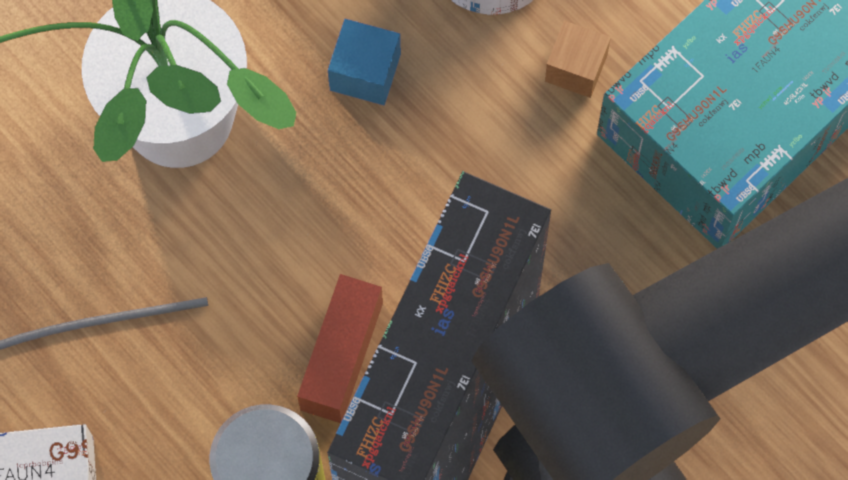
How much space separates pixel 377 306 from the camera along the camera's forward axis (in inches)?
63.54

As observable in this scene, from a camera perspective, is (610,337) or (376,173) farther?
(376,173)

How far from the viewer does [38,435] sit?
157.7 cm

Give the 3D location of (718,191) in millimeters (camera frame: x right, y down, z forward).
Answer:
(187, -31, 1581)

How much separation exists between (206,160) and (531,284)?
31.9 cm

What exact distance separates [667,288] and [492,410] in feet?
1.173

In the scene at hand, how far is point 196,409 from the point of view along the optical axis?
1.621m

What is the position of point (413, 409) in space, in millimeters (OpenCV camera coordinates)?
(-6, 90, 1329)

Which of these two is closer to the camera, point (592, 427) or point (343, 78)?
point (592, 427)

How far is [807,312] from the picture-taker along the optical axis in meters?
1.227

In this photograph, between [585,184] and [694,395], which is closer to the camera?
[694,395]

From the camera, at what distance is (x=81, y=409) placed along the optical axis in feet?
5.320

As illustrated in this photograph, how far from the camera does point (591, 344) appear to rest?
46.41 inches

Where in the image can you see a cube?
(364, 61)

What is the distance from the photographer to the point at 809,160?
1.651 metres

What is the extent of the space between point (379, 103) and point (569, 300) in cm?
52.0

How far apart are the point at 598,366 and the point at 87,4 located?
2.144 feet

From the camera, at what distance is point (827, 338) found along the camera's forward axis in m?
1.634
